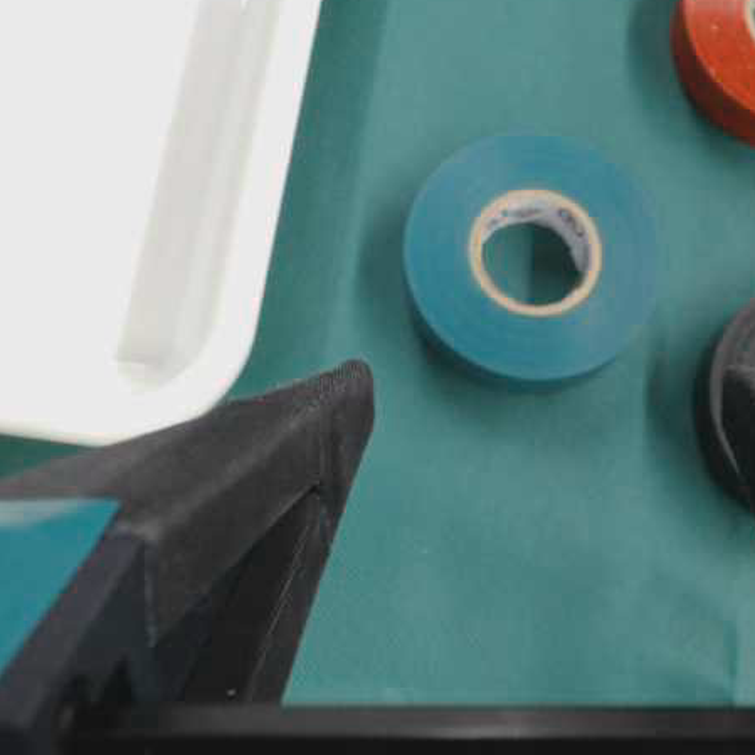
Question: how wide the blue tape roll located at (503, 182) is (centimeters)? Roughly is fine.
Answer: ~7 centimeters.

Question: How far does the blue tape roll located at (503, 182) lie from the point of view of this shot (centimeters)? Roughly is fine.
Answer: ~30 centimeters.

